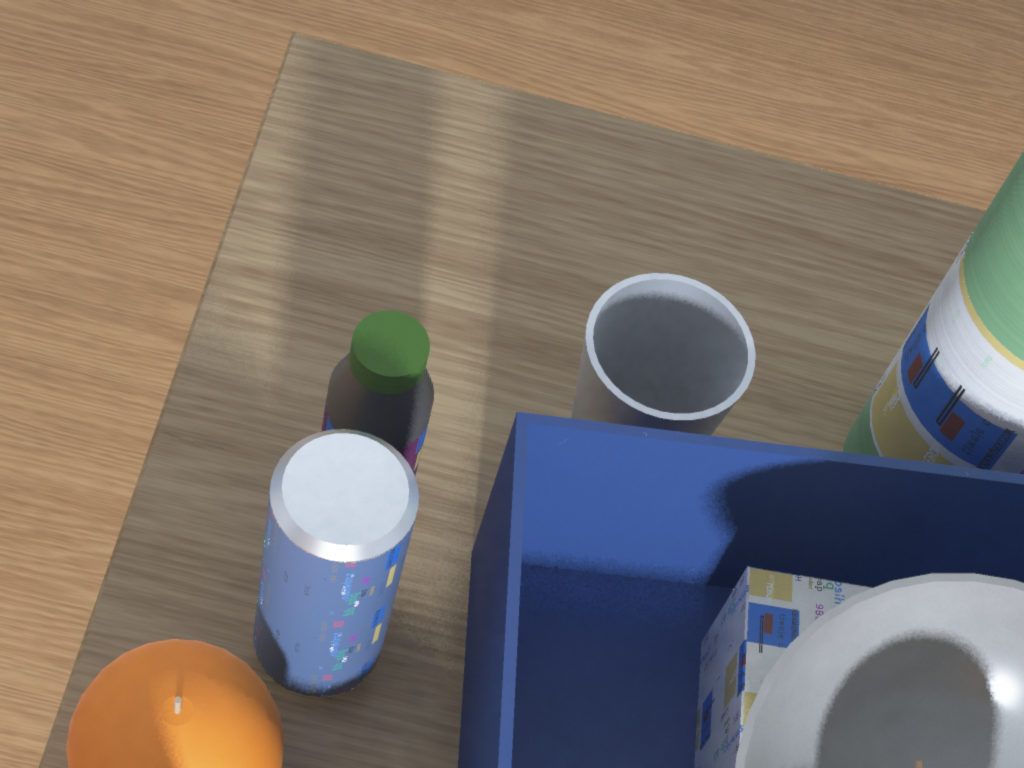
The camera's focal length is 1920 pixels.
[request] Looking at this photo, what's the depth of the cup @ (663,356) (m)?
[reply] Around 0.825 m.
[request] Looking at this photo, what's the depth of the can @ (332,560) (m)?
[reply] Around 0.667 m.
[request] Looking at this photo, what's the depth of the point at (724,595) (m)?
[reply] Around 0.828 m.
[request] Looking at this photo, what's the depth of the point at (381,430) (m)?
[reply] Around 0.750 m.
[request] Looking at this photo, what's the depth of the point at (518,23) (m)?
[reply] Around 2.032 m.
